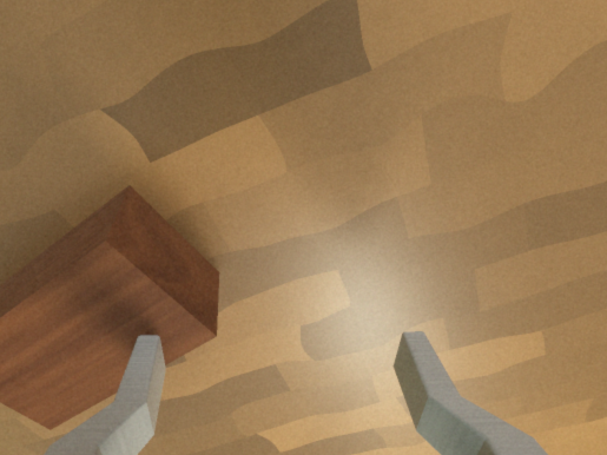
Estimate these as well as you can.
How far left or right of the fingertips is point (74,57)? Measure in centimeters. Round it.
left: 6 cm
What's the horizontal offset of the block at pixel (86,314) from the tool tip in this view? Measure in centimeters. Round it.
left: 6 cm
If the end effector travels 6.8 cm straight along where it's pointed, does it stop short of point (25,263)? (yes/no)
no
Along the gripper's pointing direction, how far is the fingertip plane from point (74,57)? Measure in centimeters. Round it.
3 cm
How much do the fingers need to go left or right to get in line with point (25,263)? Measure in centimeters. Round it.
left: 9 cm
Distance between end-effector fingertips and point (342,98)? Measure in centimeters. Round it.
8 cm
